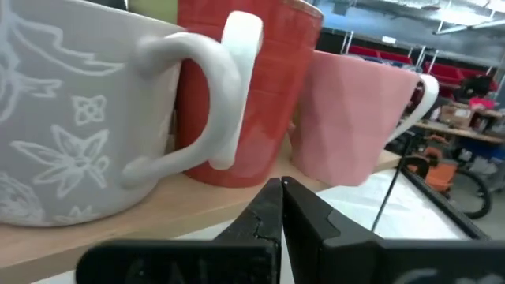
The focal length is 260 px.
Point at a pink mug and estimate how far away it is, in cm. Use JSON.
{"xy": [358, 91], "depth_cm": 18.0}
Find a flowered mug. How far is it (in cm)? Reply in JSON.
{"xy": [91, 56], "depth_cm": 8.3}
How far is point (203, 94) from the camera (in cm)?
14.8
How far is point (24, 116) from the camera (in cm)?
8.3
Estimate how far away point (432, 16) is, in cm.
432.2
